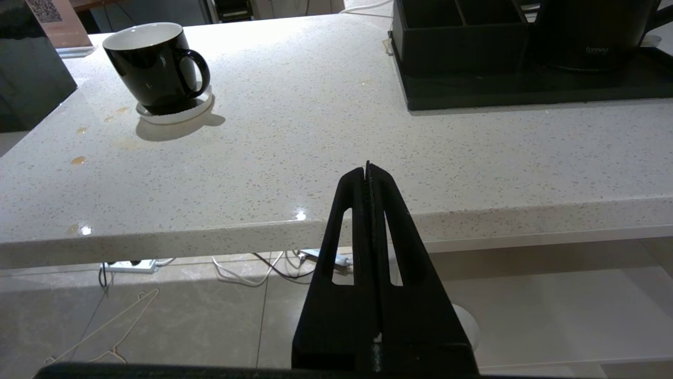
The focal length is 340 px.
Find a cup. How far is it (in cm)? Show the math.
Location: (153, 63)
Edges: (136, 25), (187, 109)
Size in pixels = √((187 - 136)² + (109 - 25)²) = 98 px
Physical size ≈ 11.6 cm
Depth = focal length · physical size / size in pixels = 340 · 11.6 / 98 = 40.2 cm
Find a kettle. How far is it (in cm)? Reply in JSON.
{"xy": [589, 31], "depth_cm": 43.1}
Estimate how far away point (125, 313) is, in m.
1.17
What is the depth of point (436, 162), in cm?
33.4
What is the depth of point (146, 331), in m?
1.13
